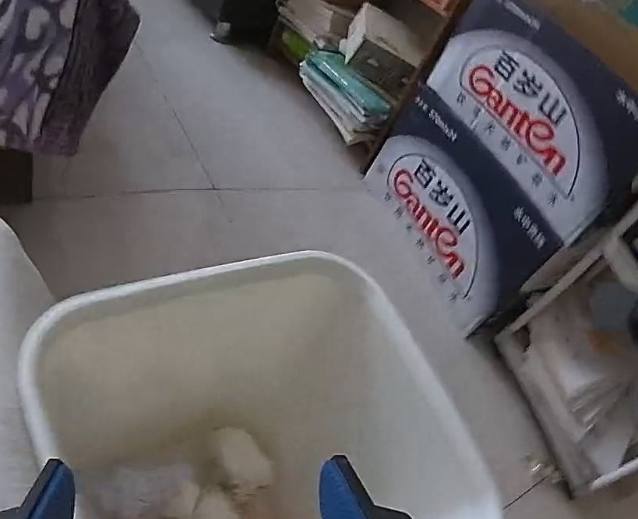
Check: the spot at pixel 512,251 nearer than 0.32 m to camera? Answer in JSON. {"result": false}
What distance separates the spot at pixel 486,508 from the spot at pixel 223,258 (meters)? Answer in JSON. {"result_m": 0.483}
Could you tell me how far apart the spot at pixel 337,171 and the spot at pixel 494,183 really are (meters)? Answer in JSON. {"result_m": 0.324}
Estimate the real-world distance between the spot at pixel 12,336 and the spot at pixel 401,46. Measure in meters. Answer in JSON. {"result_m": 0.872}
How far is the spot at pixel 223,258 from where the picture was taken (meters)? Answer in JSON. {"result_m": 0.644}
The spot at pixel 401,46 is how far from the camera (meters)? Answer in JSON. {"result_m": 0.866}
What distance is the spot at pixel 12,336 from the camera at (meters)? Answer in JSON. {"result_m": 0.191}
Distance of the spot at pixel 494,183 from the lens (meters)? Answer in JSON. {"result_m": 0.698}
